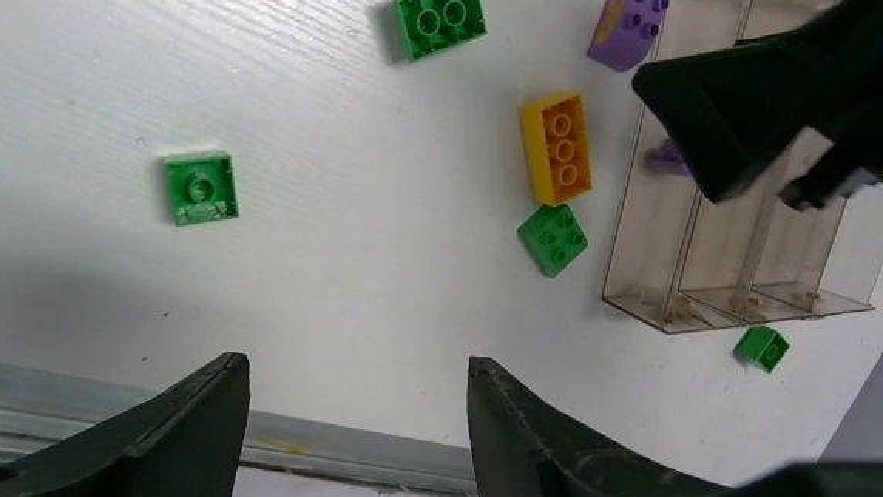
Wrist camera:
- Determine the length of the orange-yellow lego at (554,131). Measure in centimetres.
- 6.6cm
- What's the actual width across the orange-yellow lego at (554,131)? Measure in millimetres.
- 37mm
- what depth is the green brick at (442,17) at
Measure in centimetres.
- 31.8cm
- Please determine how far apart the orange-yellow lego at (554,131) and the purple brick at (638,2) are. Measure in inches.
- 3.6in
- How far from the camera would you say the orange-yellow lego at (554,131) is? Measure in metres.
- 0.368m
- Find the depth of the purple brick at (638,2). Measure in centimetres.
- 36.2cm
